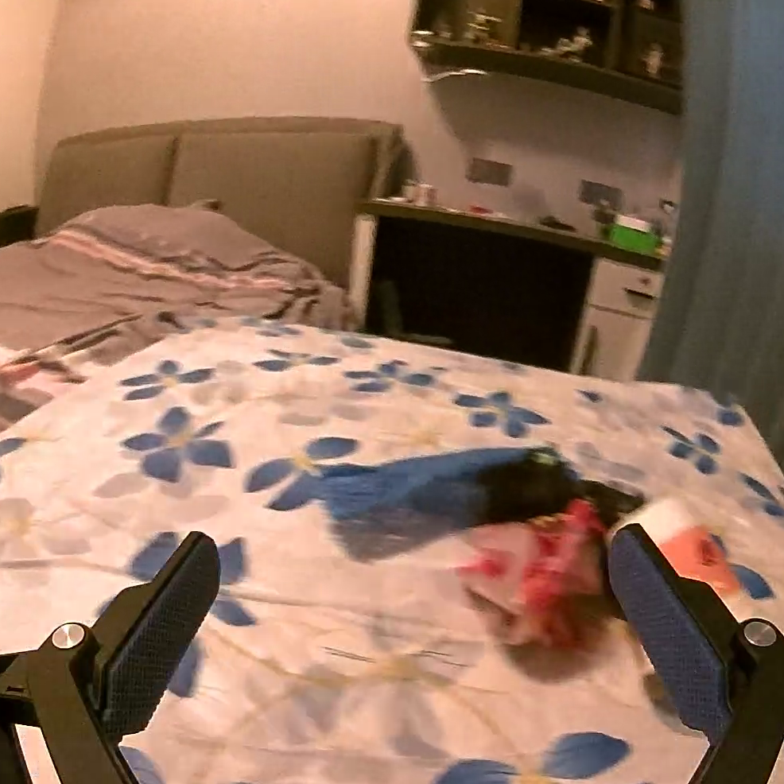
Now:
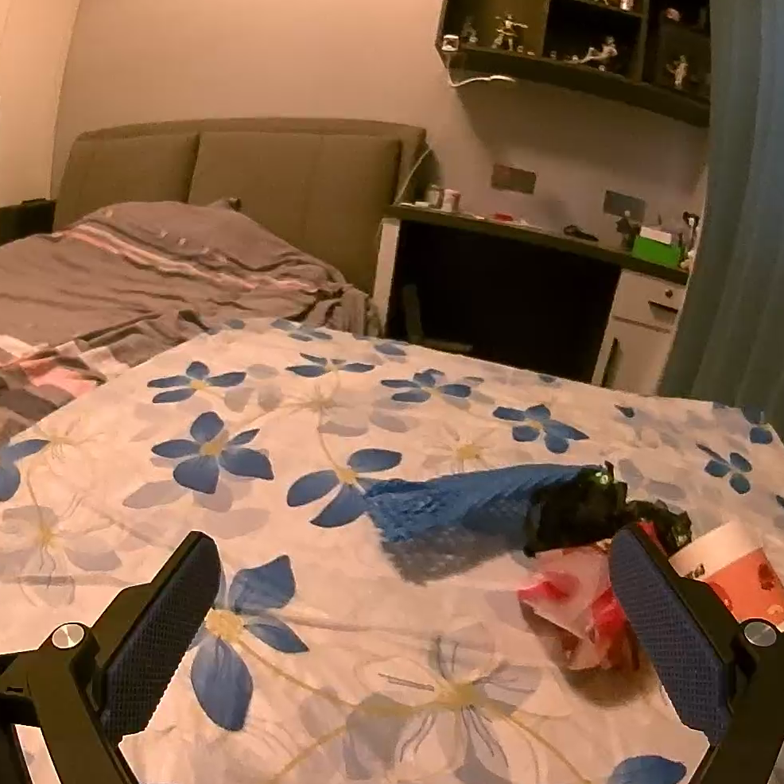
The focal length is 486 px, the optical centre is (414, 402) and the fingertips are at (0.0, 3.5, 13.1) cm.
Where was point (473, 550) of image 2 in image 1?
[420, 531]
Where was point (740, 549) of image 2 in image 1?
[679, 524]
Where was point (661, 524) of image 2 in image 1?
[606, 502]
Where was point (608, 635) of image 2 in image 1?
[540, 609]
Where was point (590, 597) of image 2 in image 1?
[520, 572]
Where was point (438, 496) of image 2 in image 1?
[388, 480]
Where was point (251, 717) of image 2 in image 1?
[199, 685]
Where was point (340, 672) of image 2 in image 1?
[285, 644]
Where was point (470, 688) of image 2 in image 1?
[408, 661]
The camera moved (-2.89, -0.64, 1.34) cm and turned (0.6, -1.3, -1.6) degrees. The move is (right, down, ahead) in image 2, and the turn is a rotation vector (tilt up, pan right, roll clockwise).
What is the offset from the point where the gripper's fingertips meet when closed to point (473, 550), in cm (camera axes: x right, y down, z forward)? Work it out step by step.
Same point in image 1: (420, 531)
Lens distortion: small
With the camera's turn undone = (420, 531) rotated by (-0.6, 1.3, 1.6) degrees = (427, 537)
Shift in x = 427 - 473 = -46 px
Pixels from centre = 427 - 414 = 13 px
Depth = (focal length · move right - pixels from centre · move ahead) / shift = (486 · (-2.89) - 13 · 1.34) / (-46) = (-1404.54 - 17.42) / (-46) = -1421.96 / (-46) = 30.9 cm
Right of the camera ≈ 3.9 cm
Down from the camera ≈ 9.8 cm
From the fingertips = (right, down, depth) - fingertips = (3.9, 9.8, 30.9) - (0.0, 3.5, 13.1) = (3.9, 6.3, 17.8) cm
Is that point where the fingertips would close? no
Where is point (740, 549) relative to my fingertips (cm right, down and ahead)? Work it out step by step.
Same point in image 1: (679, 524)
Lens distortion: too large to triangulate
Depth ≈ 20.1 cm
Right of the camera ≈ 16.9 cm
Down from the camera ≈ 7.6 cm
From the fingertips = (right, down, depth) - fingertips = (16.9, 7.6, 20.1) - (0.0, 3.5, 13.1) = (16.9, 4.1, 7.0) cm
Is that point where the fingertips would close? no
